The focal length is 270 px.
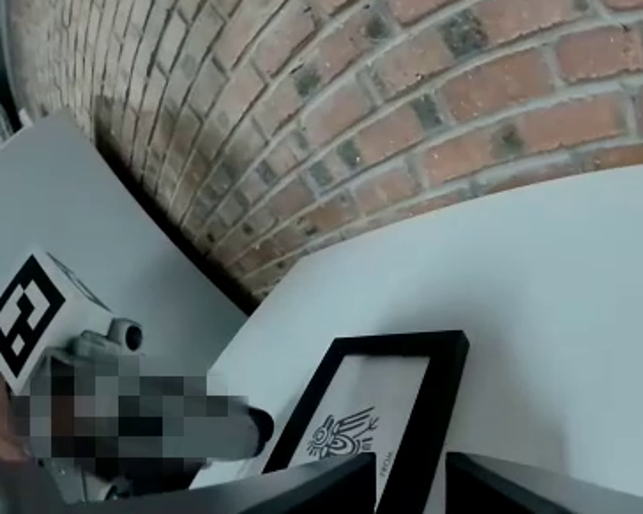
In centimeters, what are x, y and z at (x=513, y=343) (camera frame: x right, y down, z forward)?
(10.0, 4.3, 11.1)

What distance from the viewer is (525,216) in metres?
0.194

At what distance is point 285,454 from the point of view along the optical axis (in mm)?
150

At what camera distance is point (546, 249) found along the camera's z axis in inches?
5.74

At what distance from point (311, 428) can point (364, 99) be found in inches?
13.47

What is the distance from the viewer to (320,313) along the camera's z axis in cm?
30.7

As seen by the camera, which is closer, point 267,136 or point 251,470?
point 251,470

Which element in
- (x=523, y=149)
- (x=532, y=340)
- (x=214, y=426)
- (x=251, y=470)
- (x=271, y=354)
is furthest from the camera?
(x=271, y=354)

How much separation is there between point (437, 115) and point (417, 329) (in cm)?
24.0

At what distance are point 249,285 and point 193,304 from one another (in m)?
0.172

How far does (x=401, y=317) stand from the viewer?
0.654ft

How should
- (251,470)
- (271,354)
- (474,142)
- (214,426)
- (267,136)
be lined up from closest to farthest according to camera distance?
(214,426), (251,470), (474,142), (271,354), (267,136)

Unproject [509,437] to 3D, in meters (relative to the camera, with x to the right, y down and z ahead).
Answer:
(0.075, 0.075, 0.075)

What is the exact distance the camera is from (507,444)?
2.87 inches

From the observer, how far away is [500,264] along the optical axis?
0.168m

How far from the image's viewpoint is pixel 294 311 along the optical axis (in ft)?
1.220

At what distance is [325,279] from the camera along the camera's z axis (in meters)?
0.385

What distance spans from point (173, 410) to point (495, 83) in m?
0.359

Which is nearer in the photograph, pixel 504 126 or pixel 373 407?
pixel 373 407

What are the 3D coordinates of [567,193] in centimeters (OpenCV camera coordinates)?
(21.4, -7.4, 17.9)

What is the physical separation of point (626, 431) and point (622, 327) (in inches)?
2.14

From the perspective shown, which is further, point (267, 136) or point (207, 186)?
point (207, 186)

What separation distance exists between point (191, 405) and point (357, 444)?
93 millimetres
